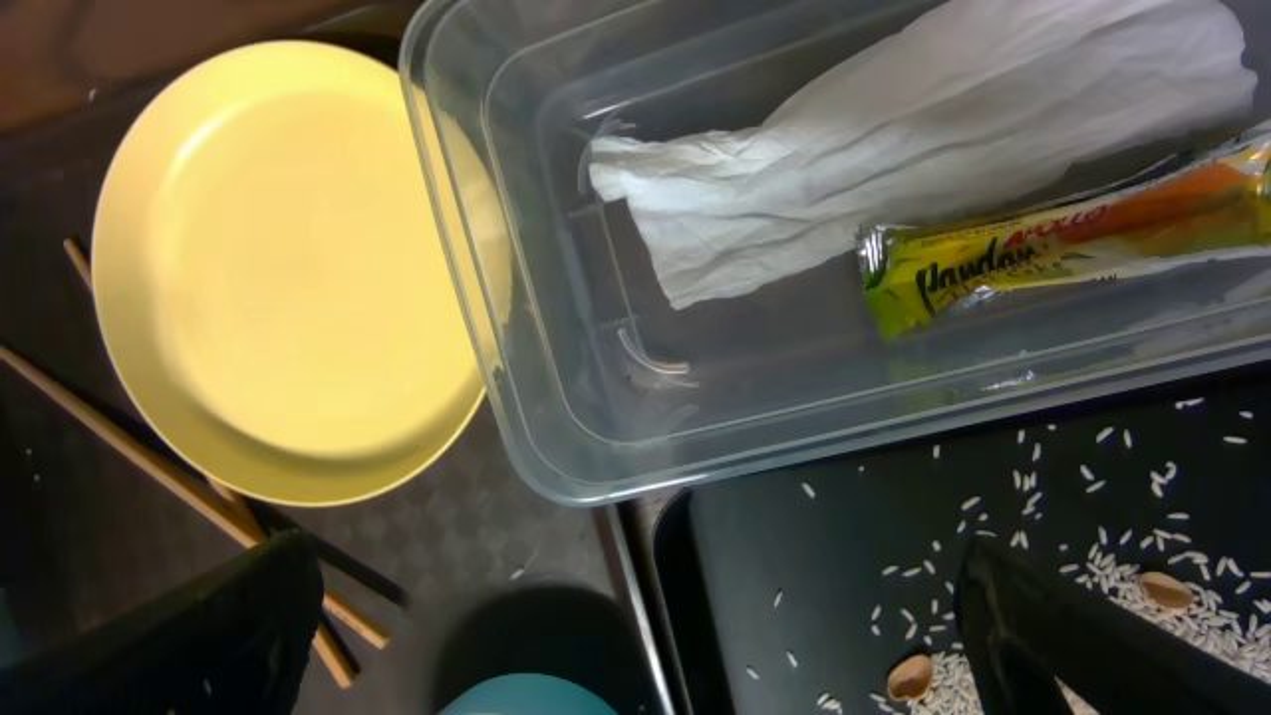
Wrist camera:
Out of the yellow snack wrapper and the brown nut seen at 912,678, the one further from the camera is the brown nut.
